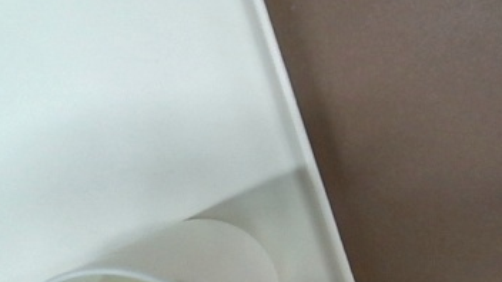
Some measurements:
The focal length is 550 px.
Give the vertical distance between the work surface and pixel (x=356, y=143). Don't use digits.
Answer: Zero centimetres
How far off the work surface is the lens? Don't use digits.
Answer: Twenty-one centimetres
